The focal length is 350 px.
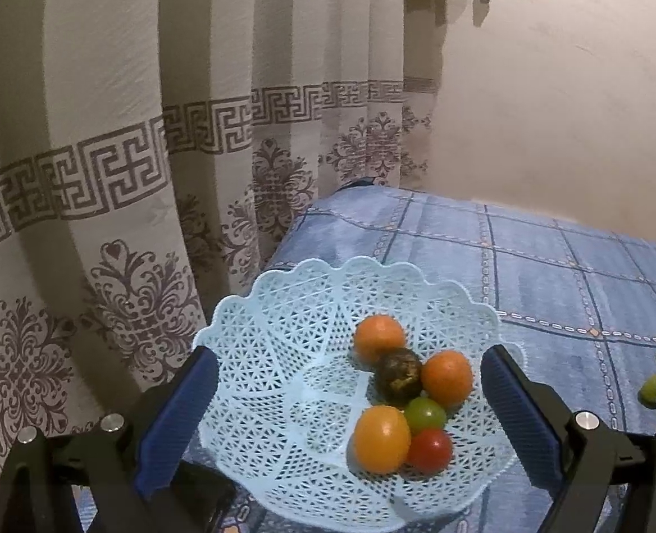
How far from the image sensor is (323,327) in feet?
0.929

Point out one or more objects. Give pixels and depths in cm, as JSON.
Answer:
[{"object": "plain wall", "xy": [604, 84], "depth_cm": 71.7}, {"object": "patterned curtain", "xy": [126, 168], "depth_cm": 18.4}]

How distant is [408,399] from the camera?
214 mm

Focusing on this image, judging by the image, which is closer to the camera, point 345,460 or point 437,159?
point 345,460

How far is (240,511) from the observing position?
0.543 feet

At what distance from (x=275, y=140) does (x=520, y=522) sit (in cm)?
47.1

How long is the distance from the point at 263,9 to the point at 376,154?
0.444 metres

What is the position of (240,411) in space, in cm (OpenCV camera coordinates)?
(-5.7, 9.3, 20.4)

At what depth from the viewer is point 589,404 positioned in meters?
0.207

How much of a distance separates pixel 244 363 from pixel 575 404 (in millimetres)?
263

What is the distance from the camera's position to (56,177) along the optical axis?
0.552ft

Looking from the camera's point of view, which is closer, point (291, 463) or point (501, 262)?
point (291, 463)

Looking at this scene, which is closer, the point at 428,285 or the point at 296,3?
the point at 428,285

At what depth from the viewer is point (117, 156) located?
0.177 metres

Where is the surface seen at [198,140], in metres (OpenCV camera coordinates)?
(-0.118, -0.112, 0.282)

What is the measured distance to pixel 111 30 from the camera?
5.48 inches

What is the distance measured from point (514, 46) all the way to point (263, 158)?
3.062 ft

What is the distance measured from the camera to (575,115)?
2.684ft
